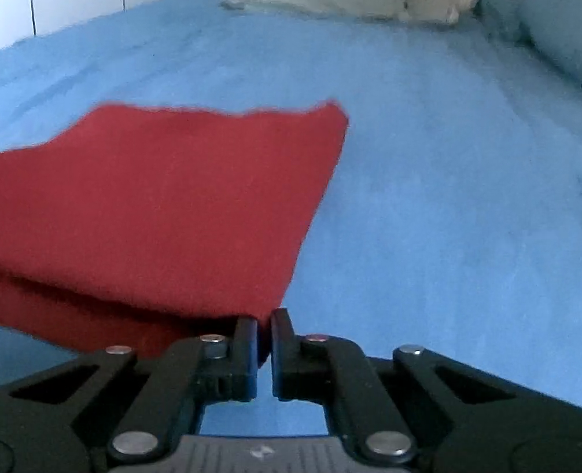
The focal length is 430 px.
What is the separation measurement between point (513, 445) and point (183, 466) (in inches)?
1.96

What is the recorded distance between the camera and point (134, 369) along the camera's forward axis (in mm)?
85

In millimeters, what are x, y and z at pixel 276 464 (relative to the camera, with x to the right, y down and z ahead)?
(-2, 33, 55)

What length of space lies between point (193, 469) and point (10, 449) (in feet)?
0.094

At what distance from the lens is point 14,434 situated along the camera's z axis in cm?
5.2

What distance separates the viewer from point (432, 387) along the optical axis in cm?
7.5

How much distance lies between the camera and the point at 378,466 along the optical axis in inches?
2.19

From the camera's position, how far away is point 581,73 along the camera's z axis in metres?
0.681

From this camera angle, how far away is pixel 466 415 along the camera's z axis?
0.064 m

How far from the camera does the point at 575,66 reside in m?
0.703

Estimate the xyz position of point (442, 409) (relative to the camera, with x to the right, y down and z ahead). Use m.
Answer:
(0.027, 0.030, 0.067)

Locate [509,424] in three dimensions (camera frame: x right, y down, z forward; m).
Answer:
(0.037, 0.031, 0.060)

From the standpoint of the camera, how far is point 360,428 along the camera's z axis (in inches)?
2.49

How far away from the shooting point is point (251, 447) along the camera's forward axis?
2.32 inches
